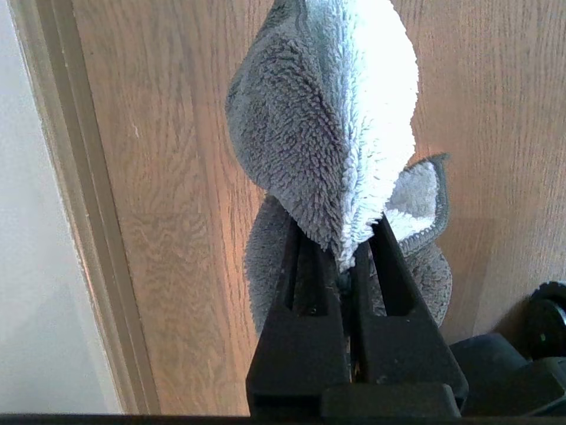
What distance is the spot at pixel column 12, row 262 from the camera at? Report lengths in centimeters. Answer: 36 cm
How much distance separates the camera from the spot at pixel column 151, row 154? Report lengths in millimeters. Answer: 477 mm
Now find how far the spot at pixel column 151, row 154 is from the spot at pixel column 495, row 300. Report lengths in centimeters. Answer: 51 cm
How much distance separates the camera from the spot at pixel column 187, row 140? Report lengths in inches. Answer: 18 in
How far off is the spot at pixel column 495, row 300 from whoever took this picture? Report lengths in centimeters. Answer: 54 cm
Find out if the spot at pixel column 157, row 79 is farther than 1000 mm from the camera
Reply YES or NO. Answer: NO
